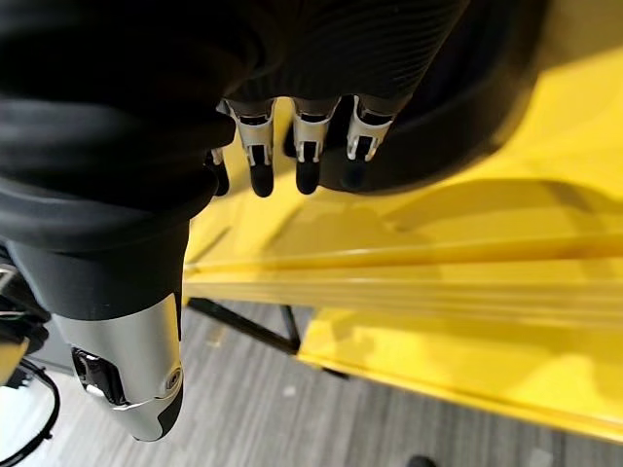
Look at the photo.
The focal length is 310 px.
(1) Tell me the distance from the viewpoint to pixel [420, 62]. In m, please. A rough figure will do. Return JSON.
Solution: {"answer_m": 0.08}
(2) Measure how far pixel [189, 202] and pixel [420, 62] are from each other. In m, please. A rough figure will do. Return JSON.
Solution: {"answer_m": 0.07}
(3) hey which is further back, pixel [131, 350] or pixel [387, 426]
Return JSON.
Solution: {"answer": "pixel [387, 426]"}
